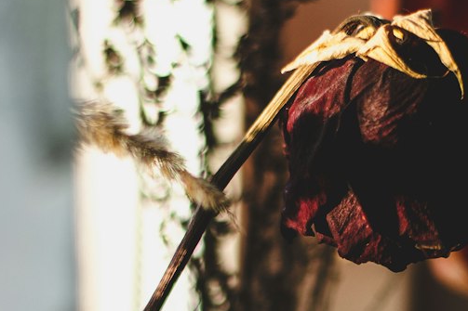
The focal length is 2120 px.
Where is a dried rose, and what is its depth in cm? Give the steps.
Position in the image: (395, 144)
Opposite edges: (349, 258), (440, 32)
Apparent size = √((440 − 349)² + (258 − 32)²) = 244 px
True size ≈ 5.0 cm
Distance = focal length × true size / apparent size = 2120 × 5.0 / 244 = 43.4 cm
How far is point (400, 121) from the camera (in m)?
0.431
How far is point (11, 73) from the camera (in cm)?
41.7
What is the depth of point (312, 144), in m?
0.441
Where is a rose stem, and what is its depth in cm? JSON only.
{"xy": [168, 283], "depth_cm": 46.4}
